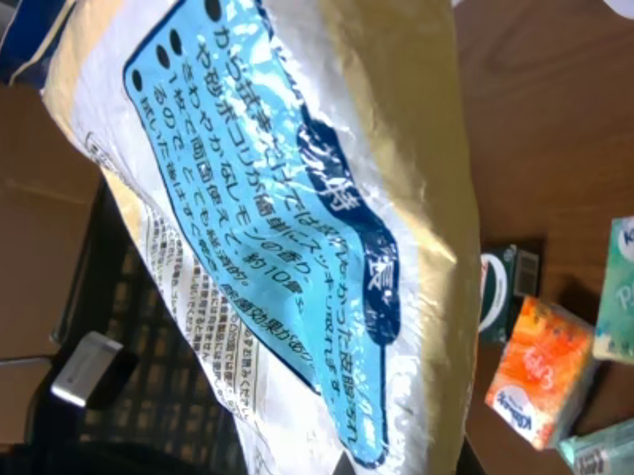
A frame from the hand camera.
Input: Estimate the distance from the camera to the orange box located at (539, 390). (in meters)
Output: 0.279 m
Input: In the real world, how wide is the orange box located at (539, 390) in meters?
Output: 0.053 m
